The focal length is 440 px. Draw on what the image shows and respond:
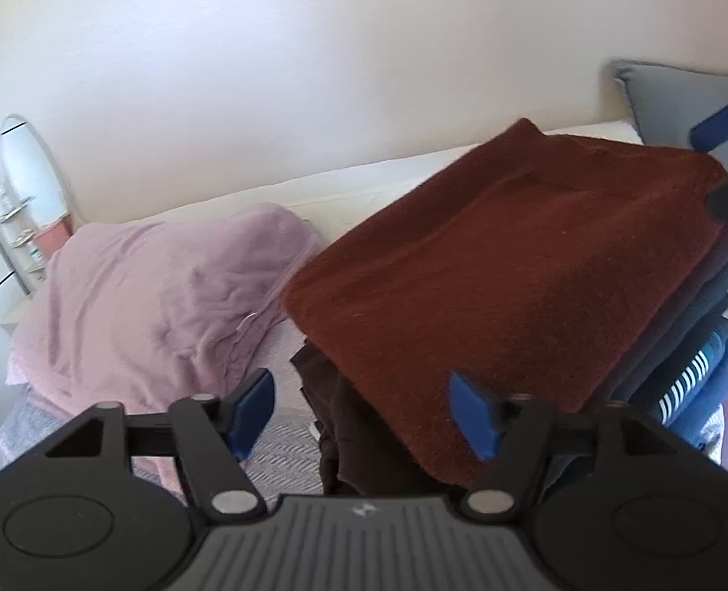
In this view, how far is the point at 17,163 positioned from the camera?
1383mm

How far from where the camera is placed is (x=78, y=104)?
1153 millimetres

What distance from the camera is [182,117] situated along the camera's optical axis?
1.08 meters

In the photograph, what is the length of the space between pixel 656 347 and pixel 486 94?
736 millimetres

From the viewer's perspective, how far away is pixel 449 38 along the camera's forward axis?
2.376 feet

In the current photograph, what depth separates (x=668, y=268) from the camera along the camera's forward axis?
165 mm

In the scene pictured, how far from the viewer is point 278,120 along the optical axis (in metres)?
0.99

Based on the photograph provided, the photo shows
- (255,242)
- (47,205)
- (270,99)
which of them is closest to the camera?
(255,242)

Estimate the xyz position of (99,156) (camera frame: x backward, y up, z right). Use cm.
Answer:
(-127.2, 47.7, -93.7)

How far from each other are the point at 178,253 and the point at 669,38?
0.95 m

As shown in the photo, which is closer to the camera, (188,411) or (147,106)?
(188,411)

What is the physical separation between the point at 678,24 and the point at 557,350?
31.49 inches

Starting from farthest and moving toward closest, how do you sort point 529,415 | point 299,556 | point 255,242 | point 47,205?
point 47,205
point 255,242
point 529,415
point 299,556

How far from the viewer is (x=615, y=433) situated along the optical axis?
7.6 cm

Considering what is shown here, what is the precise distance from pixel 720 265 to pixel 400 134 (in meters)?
0.80

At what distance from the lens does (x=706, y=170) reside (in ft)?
0.60

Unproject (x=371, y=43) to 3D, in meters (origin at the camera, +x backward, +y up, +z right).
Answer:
(-0.790, 0.519, 0.015)

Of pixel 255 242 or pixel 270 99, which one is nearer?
pixel 255 242

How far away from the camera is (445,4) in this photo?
2.230ft

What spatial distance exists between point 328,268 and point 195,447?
0.725ft

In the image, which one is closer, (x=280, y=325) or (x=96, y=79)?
(x=280, y=325)

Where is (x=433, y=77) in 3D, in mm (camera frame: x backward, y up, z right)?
(-791, 439, 142)

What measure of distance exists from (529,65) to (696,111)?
330 mm
